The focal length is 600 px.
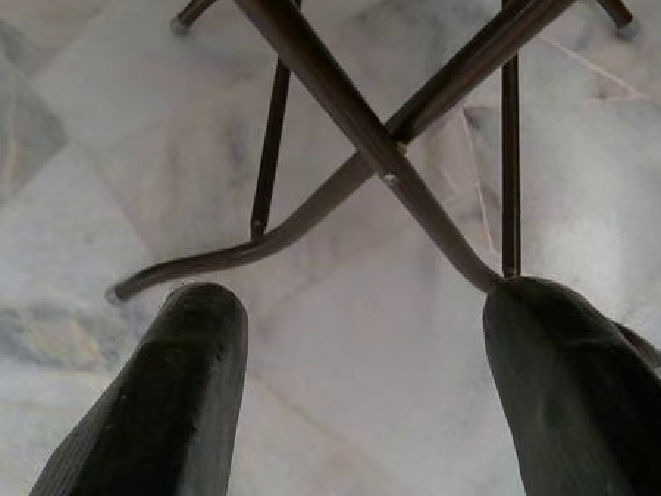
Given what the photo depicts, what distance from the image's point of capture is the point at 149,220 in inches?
29.56

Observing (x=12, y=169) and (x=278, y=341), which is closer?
(x=278, y=341)

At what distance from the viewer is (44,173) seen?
0.791 m

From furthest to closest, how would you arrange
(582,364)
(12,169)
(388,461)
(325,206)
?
1. (12,169)
2. (388,461)
3. (325,206)
4. (582,364)

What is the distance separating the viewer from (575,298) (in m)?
0.091

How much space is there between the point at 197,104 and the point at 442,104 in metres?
0.528

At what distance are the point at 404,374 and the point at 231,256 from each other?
23.5 cm

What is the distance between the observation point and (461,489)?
60.6 centimetres

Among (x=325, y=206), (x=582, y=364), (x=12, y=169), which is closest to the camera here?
(x=582, y=364)

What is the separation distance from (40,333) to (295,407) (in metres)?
0.318

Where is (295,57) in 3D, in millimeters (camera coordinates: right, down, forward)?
(-19, -103, 329)

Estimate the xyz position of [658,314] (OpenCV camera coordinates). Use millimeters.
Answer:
(372, 76, 673)

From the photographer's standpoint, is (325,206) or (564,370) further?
(325,206)

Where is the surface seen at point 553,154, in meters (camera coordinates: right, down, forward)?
(0.279, -0.117, 0.760)

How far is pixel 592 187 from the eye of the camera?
0.741 m

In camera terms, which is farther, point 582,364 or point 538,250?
point 538,250

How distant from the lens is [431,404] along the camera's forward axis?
0.642 m

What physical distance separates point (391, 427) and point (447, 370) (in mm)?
89

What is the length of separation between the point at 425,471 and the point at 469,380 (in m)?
0.110

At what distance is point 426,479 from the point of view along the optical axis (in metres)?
0.612

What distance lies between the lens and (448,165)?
0.759 meters

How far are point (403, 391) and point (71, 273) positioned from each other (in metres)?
0.424

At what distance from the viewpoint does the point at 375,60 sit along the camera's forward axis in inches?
33.06
